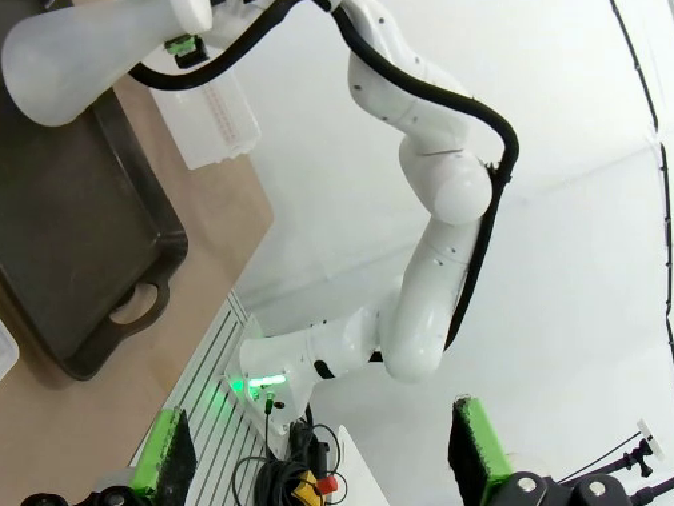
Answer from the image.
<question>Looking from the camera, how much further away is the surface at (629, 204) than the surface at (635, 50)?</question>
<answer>approximately 0.21 m</answer>
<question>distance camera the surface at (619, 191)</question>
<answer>approximately 1.51 m</answer>
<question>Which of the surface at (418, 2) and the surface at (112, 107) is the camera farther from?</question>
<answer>the surface at (418, 2)</answer>
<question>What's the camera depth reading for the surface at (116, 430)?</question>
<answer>approximately 0.38 m</answer>
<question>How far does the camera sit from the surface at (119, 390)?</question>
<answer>approximately 0.40 m</answer>
